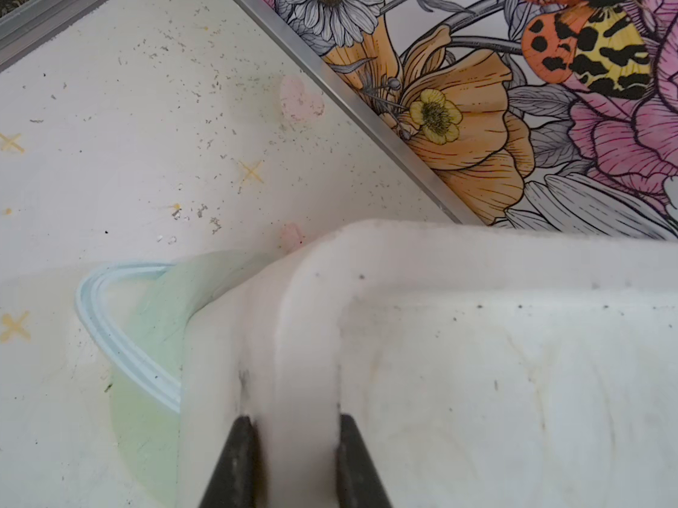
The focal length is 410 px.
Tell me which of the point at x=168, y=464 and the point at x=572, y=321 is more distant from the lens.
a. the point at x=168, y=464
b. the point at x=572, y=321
a
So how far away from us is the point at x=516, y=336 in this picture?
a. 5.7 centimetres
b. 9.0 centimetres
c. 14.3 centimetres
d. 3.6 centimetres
c
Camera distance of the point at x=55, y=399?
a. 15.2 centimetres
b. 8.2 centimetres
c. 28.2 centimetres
c
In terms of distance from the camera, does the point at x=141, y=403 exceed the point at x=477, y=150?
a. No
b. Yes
a
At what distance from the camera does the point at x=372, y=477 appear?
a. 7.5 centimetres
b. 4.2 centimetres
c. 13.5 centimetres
a
